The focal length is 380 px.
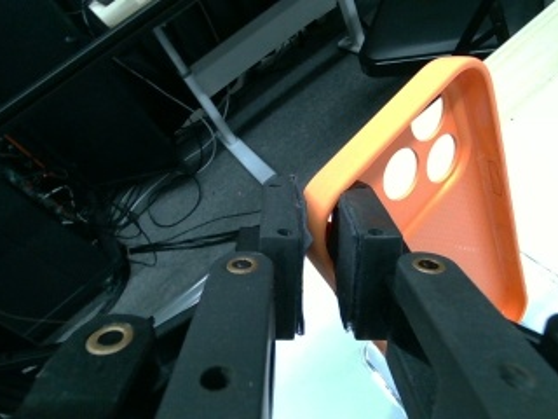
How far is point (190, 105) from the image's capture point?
1.747 m

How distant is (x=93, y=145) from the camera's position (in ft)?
5.069

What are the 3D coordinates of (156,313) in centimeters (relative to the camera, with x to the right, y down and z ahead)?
(-40.3, 34.1, 125.0)

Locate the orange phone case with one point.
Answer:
[445,184]

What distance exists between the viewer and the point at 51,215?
1219 mm

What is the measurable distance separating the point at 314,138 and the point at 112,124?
2.564 ft

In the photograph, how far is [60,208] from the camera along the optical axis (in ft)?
5.007

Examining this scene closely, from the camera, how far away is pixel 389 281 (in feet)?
0.272

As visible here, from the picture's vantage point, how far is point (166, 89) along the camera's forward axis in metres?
1.650

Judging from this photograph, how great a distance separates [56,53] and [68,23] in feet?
0.403

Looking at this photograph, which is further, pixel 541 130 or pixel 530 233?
pixel 541 130

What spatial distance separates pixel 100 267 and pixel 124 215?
0.353m

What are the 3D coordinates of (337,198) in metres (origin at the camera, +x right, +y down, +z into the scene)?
(0.016, -0.003, 0.106)

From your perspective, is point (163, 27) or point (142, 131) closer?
point (163, 27)

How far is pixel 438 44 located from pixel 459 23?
71 mm

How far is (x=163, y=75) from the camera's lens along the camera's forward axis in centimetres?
161.0

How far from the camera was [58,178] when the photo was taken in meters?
1.583

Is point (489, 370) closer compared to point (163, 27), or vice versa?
point (489, 370)
